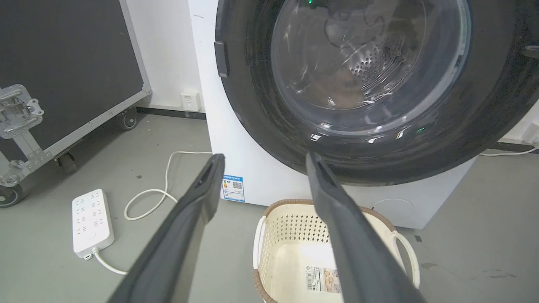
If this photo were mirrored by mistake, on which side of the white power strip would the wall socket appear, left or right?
Left
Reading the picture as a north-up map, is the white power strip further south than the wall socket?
Yes
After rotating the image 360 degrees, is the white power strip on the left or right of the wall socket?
Left
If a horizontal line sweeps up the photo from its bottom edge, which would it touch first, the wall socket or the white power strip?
The white power strip
